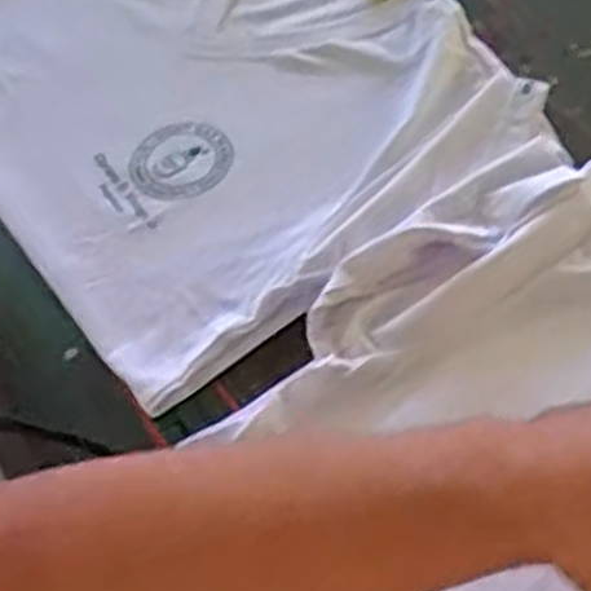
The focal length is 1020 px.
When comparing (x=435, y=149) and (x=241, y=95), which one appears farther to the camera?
(x=241, y=95)

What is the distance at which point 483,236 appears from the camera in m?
0.650

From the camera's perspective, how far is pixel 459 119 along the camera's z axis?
2.329ft

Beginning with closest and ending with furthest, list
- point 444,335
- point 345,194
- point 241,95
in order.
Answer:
point 444,335, point 345,194, point 241,95

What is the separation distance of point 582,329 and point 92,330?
0.994ft

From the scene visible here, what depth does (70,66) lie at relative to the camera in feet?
2.664

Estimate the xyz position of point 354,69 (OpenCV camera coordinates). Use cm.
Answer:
(4.6, -17.4, 77.5)

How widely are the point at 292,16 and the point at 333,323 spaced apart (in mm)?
303

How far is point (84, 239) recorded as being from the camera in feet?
2.328

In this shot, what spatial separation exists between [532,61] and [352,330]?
0.906ft

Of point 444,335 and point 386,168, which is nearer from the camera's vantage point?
point 444,335

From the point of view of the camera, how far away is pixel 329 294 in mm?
643

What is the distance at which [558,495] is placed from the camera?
40.0 cm

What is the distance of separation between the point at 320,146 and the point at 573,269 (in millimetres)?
199

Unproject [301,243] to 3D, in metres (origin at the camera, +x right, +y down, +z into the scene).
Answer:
(0.004, -0.034, 0.671)

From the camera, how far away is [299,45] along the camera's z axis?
2.623 feet

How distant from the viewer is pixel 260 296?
655 millimetres

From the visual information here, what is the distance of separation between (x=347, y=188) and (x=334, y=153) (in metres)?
0.032

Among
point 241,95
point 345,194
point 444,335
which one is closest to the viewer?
point 444,335

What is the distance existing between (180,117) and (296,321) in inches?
8.23

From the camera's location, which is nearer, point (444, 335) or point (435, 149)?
point (444, 335)

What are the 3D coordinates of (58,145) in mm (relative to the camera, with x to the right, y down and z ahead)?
(-175, -112, 761)

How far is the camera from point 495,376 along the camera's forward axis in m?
0.606
